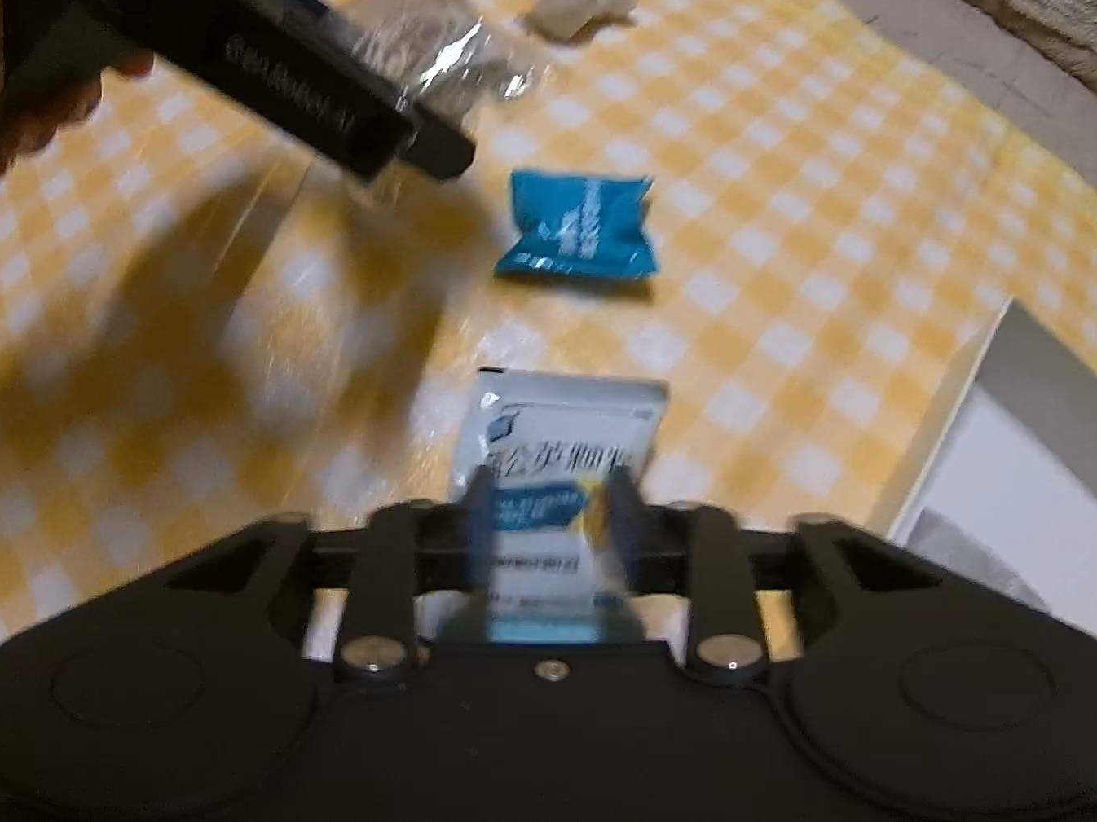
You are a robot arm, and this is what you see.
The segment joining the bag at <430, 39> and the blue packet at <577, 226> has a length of 98 millimetres.
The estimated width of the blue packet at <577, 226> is 56 millimetres.
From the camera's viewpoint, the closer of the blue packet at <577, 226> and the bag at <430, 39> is the bag.
